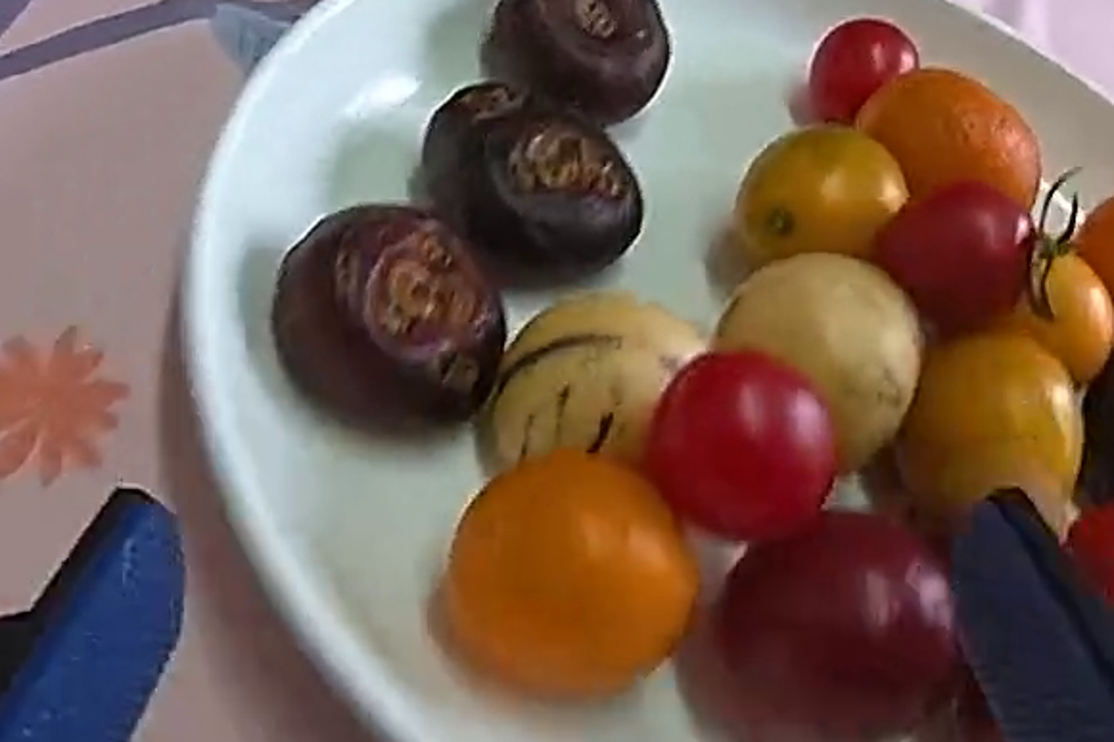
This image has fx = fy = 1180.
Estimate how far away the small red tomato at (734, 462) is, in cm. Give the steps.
Real size ≈ 2.8 cm
Edge pixels: (702, 528), (785, 362)
Size in pixels = √((785 − 702)² + (528 − 362)²) = 186 px
Depth = focal length × real size ÷ size in pixels = 1180 × 2.8 ÷ 186 = 17.8 cm
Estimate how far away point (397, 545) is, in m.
0.189
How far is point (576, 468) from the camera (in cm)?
17.0
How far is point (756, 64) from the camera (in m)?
0.306
